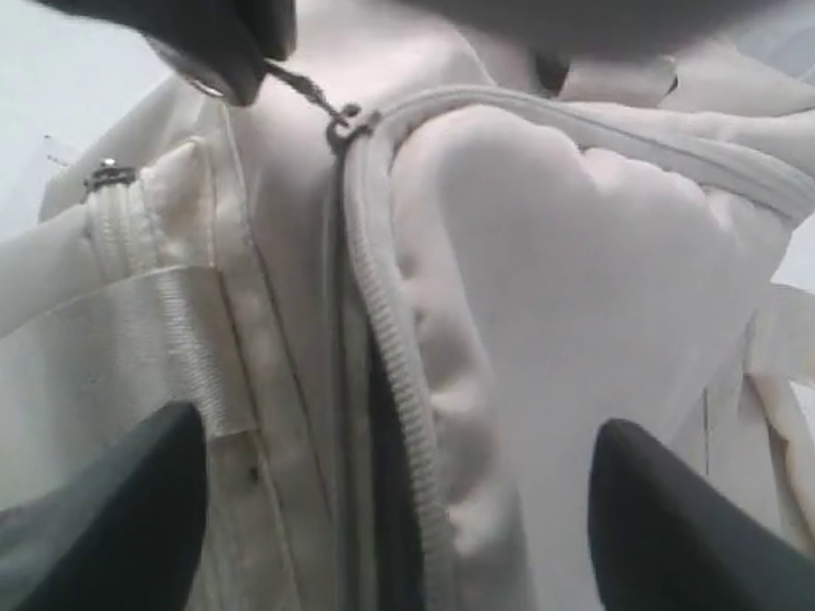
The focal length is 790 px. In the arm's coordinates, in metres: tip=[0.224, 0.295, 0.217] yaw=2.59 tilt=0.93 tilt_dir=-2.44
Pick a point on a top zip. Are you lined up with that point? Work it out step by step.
Top zip: at (398, 362)
Going straight down, the gripper lands at: (305, 528)
Error right in the picture ≈ 0.000 m
Error up in the picture ≈ 0.019 m
Picture right, in the arm's axes = (cos(yaw), sin(yaw)) = (cos(2.59), sin(2.59)) = (-0.852, 0.524)
Picture up, in the arm's axes = (-sin(yaw), cos(yaw)) = (-0.524, -0.852)
Move = error right × picture right + error up × picture up = 0.000 × (-0.852, 0.524) + 0.019 × (-0.524, -0.852) = (-0.010, -0.016) m
Target = tip + move = (0.224, 0.295) + (-0.010, -0.016) = (0.214, 0.279) m
Distance to move = √((-0.010)² + (-0.016)²) = 0.019 m
Lined up (within 0.02 m)? 0.019 < 0.02, so yes
